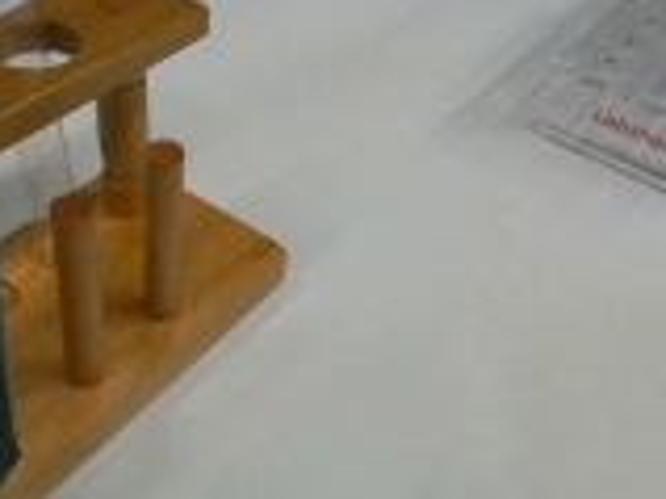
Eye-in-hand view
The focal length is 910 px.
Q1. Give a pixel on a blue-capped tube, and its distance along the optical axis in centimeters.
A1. Not in frame.

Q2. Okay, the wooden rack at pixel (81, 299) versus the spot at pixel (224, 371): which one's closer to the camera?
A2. The wooden rack at pixel (81, 299).

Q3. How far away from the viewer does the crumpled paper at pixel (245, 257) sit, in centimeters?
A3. No crumpled paper visible.

